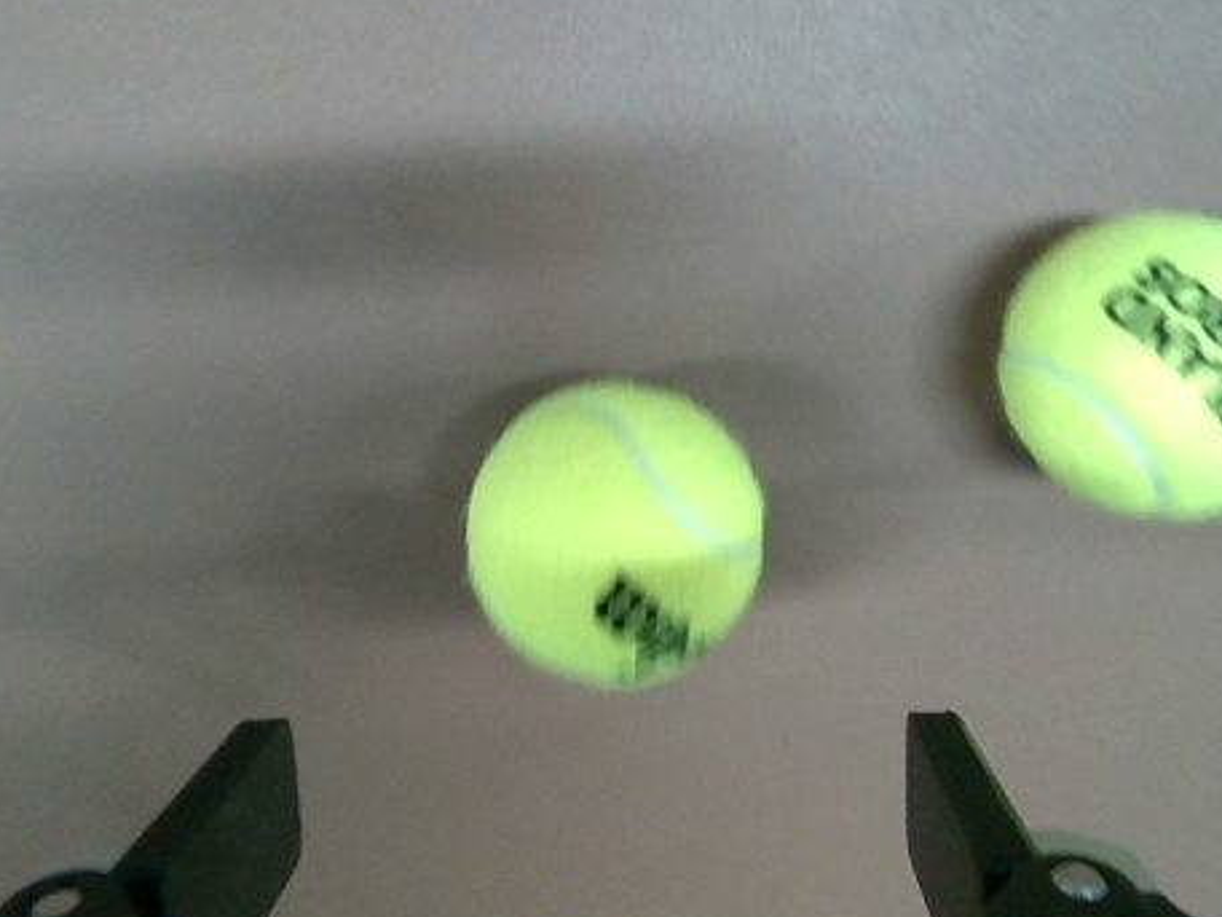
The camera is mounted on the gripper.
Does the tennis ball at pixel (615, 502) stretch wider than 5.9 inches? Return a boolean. False
